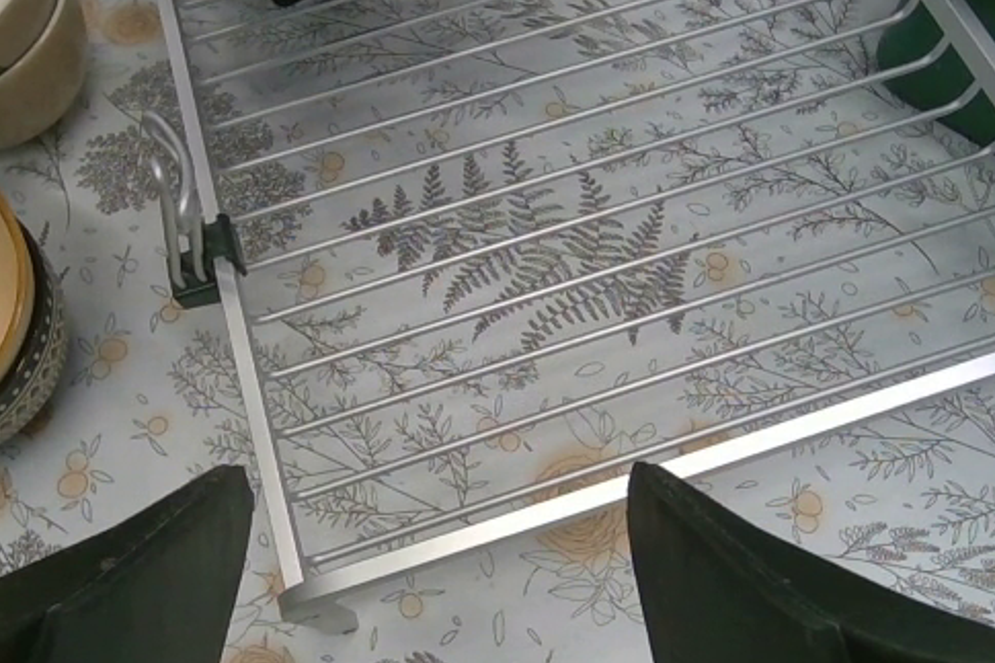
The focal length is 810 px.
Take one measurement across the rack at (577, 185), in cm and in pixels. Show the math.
Actual size ≈ 31.8 cm
Opposite edges: (184, 302), (969, 10)
Apparent size = √((969 − 184)² + (302 − 10)²) = 838 px
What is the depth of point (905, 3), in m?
0.35
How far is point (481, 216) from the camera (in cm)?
36.6
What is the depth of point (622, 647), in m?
0.30
